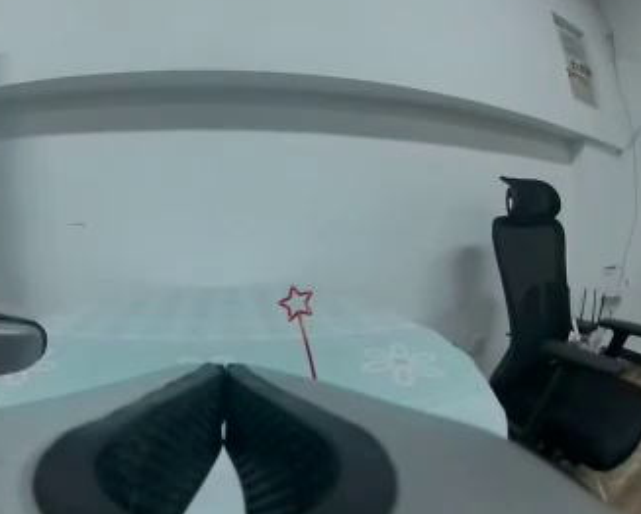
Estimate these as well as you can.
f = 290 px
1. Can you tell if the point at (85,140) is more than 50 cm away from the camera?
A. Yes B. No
A. Yes
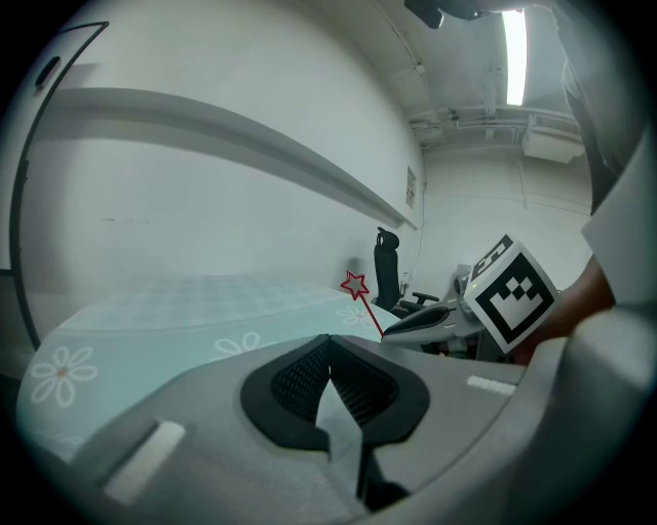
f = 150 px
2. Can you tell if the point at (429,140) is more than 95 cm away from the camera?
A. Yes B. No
A. Yes
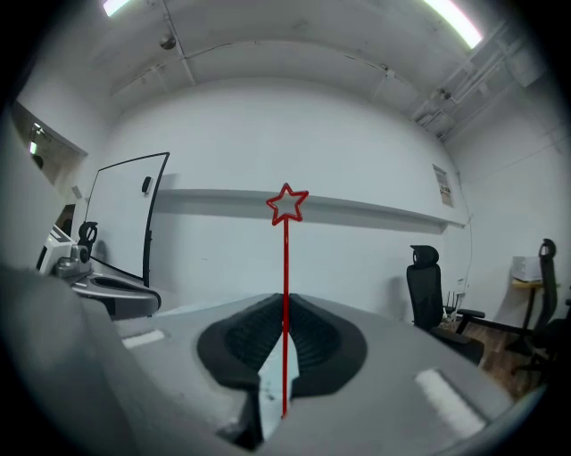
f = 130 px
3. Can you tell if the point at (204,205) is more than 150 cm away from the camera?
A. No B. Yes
A. No
